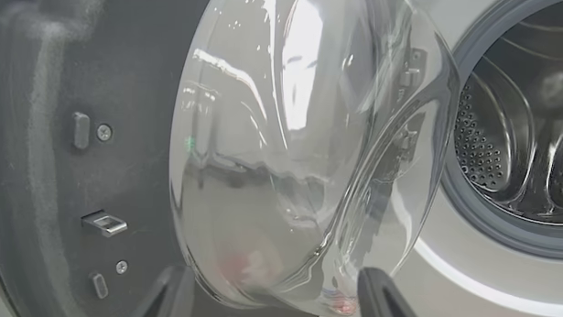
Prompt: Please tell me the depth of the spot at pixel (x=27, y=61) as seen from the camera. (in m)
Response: Approximately 0.18 m.

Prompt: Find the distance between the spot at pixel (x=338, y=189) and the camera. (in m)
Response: 0.29 m.

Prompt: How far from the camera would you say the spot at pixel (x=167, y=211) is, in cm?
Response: I'd say 25 cm.

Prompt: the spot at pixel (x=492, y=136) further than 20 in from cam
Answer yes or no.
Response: Yes.

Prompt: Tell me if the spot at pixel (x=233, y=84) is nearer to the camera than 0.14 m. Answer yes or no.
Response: No.

